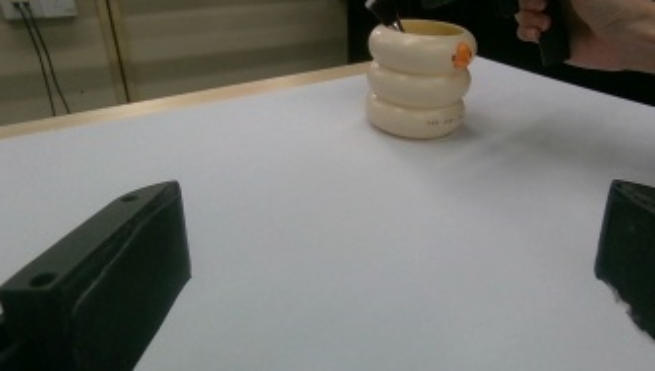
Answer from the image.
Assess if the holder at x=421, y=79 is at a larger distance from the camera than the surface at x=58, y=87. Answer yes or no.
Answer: no
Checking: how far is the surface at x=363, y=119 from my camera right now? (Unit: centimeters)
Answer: 45.7 centimeters, roughly.
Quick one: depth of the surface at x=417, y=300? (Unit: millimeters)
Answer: Roughly 238 millimeters.
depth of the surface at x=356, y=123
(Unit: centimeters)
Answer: Looks like 44.6 centimeters.
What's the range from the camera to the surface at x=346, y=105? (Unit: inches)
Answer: Close to 19.3 inches.
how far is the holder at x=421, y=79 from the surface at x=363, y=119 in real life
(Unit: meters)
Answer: I'd say 0.092 meters.
